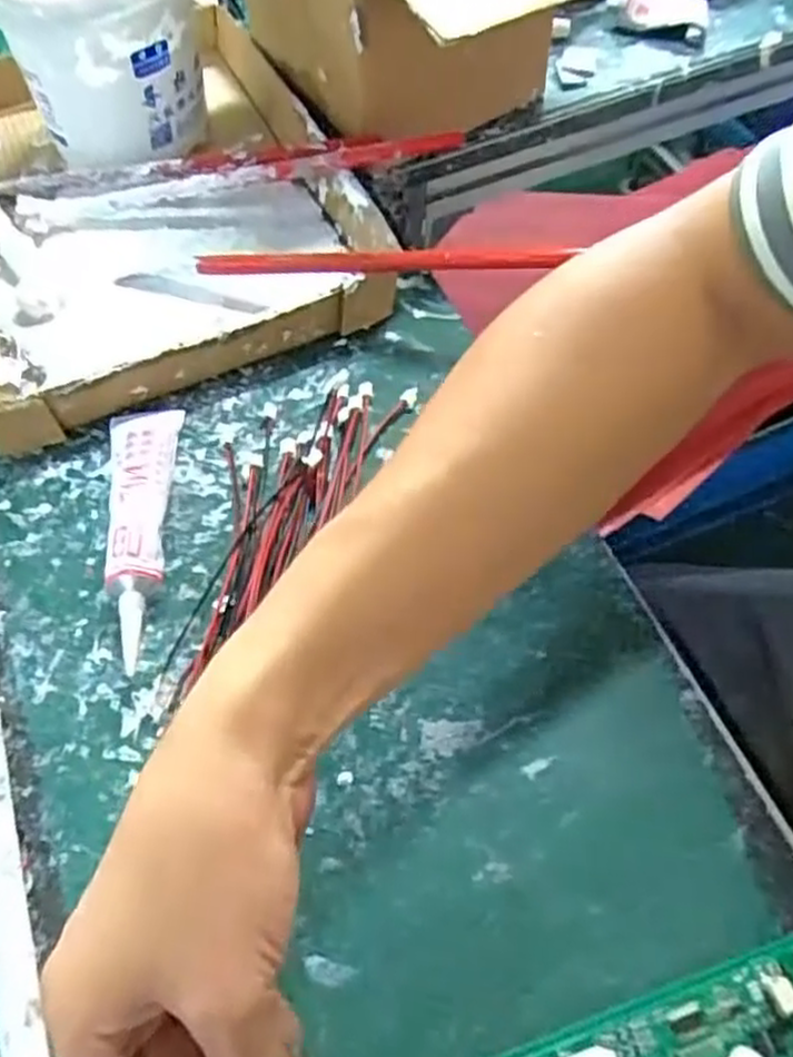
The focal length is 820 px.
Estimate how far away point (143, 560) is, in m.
0.36
